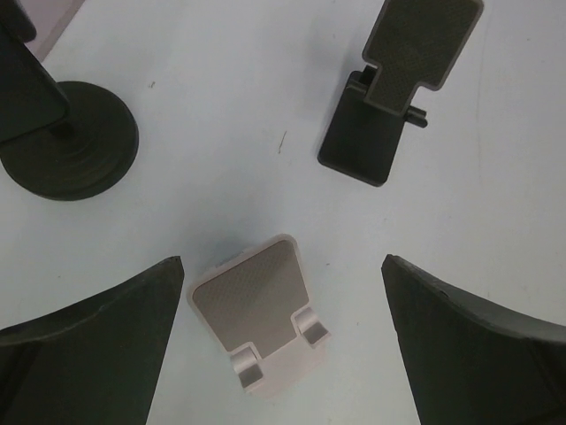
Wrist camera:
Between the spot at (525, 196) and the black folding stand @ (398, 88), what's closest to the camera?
black folding stand @ (398, 88)

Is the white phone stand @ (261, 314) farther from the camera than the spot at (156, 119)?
no

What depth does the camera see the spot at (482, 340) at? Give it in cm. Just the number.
7.5

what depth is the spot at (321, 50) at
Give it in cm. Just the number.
37.0

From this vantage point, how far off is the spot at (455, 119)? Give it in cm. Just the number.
36.5

